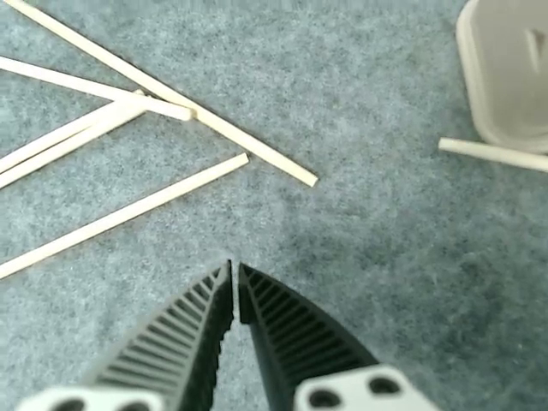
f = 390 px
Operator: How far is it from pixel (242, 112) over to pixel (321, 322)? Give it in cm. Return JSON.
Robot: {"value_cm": 12.0}
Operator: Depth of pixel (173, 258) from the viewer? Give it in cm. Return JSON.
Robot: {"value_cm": 19.4}
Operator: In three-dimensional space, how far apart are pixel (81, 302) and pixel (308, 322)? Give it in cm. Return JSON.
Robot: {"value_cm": 14.8}
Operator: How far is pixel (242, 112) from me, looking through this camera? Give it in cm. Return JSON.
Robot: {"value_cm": 18.9}
